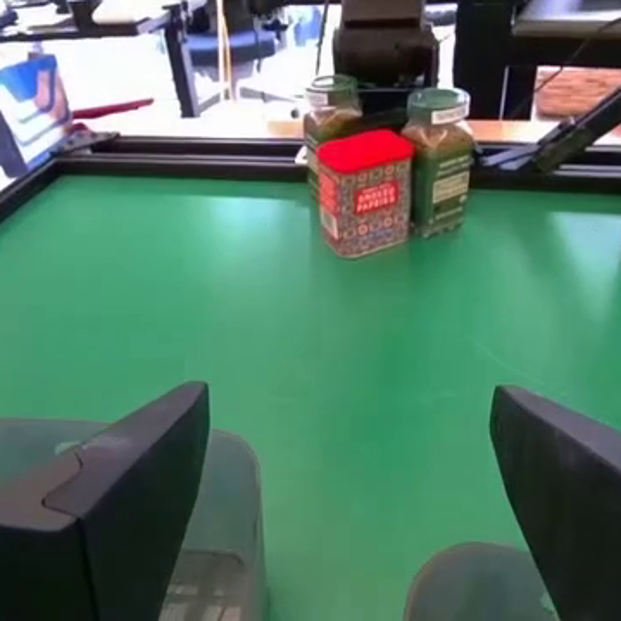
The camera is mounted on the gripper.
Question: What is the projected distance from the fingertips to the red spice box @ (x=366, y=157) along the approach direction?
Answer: 32.1 cm

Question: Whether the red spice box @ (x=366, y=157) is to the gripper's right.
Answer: yes

